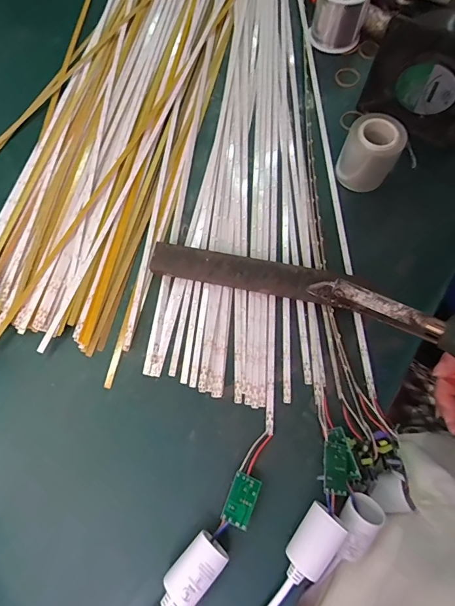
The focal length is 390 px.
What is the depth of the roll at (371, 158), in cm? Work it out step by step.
Edge pixels: (390, 116), (347, 189)
Real span ≈ 8.8 cm
Span in pixels = √((390 - 347)² + (189 - 116)²) = 85 px
Depth = focal length × real span / span in pixels = 390 × 8.8 / 85 = 40.4 cm
